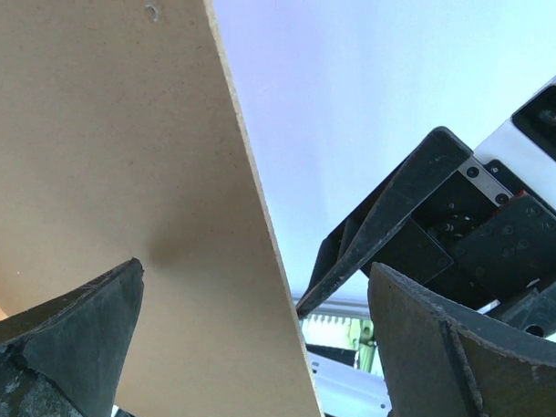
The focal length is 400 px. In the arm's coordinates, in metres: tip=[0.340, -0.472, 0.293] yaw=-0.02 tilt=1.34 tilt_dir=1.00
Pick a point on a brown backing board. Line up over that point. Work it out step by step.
Brown backing board: at (68, 75)
Spot straight below the gripper: (59, 263)
Offset right in the image ≈ -0.064 m (measured parallel to the ground, though from here the point appears right of the landing spot)
Offset up in the image ≈ 0.053 m
Image right, in the arm's axes = (cos(yaw), sin(yaw)) = (cos(-0.02), sin(-0.02)) = (1.000, -0.020)
Image up, in the arm's axes = (-sin(yaw), cos(yaw)) = (0.020, 1.000)
Move = offset right × image right + offset up × image up = -0.064 × (1.000, -0.020) + 0.053 × (0.020, 1.000) = (-0.063, 0.054) m
Goal = tip + move = (0.340, -0.472) + (-0.063, 0.054) = (0.277, -0.418) m
Distance to move = √((-0.063)² + 0.054²) = 0.083 m
Lined up before moving (within 0.02 m)? 0.083 ≥ 0.02, so no
